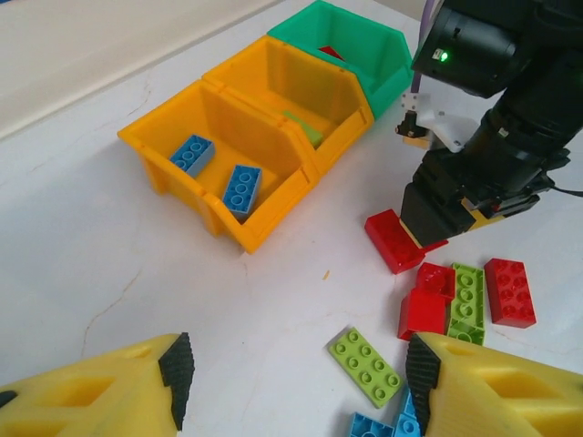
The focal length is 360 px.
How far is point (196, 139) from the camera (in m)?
0.442
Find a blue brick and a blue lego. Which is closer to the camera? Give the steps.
Blue brick: pixel (195, 154), depth ~ 42.8 cm
Blue lego: pixel (363, 422), depth ~ 28.2 cm
Compare the depths: 28.2 < 42.8
Closer to the camera: blue lego
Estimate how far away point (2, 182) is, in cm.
42.3
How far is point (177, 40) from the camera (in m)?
0.597
